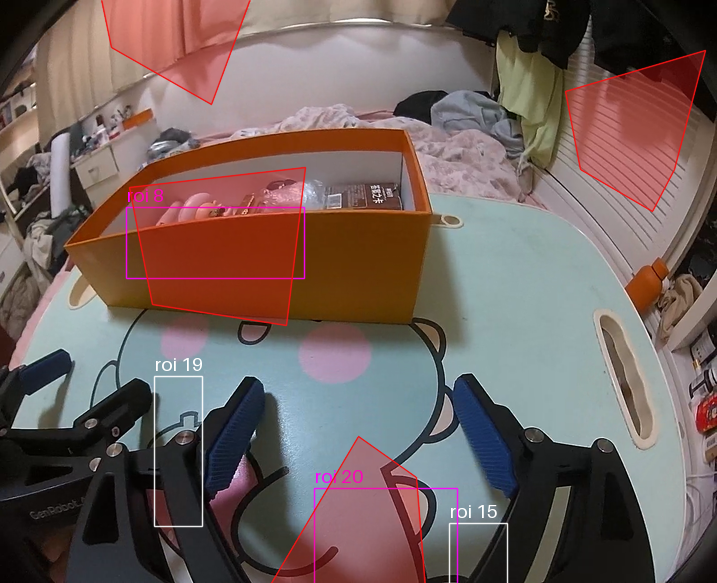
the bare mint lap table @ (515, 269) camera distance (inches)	7
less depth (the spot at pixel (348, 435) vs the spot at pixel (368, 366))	spot at pixel (348, 435)
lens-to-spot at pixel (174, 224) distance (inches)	4
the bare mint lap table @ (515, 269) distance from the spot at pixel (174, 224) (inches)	8
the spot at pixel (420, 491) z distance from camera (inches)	4
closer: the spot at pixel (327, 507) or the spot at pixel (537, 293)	spot at pixel (327, 507)
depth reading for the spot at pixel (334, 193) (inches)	8
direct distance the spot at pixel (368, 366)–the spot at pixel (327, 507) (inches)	3
